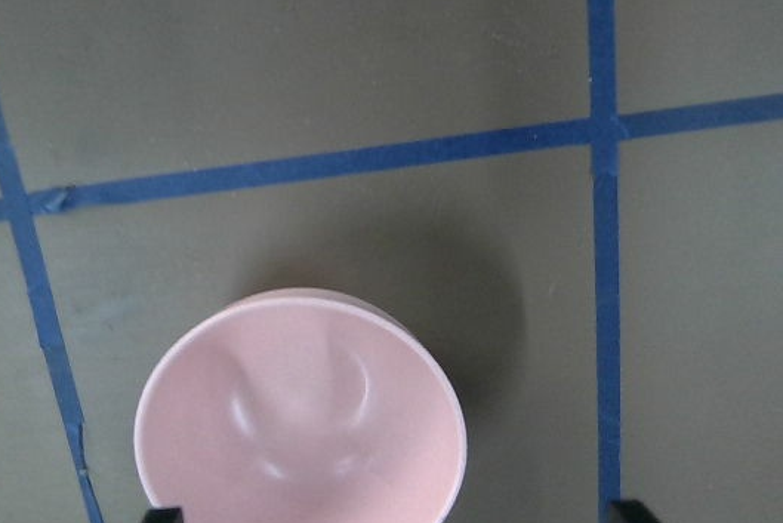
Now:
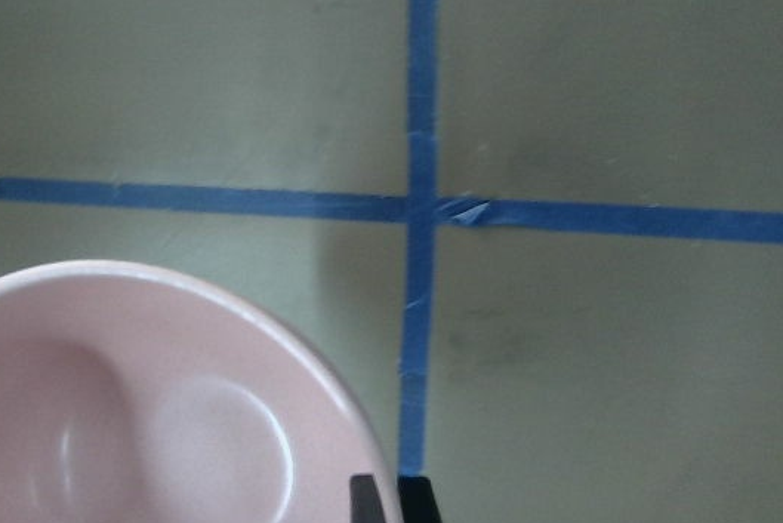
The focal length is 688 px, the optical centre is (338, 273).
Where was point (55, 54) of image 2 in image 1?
out of view
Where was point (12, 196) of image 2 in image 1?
out of view
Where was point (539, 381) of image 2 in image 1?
[154, 327]
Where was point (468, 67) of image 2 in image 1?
[17, 80]
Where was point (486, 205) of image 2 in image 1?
[67, 192]
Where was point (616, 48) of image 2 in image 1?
[127, 48]
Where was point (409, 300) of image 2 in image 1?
[31, 283]
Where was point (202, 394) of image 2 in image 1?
out of view
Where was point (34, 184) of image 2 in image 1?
out of view
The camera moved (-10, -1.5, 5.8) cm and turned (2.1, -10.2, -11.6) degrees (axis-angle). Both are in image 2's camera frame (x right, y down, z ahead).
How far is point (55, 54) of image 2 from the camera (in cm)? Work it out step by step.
Match in image 1: out of view, so can't triangulate
Depth ≈ 25.7 cm
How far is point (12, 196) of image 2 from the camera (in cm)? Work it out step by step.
Match in image 1: out of view, so can't triangulate
Depth ≈ 27.7 cm
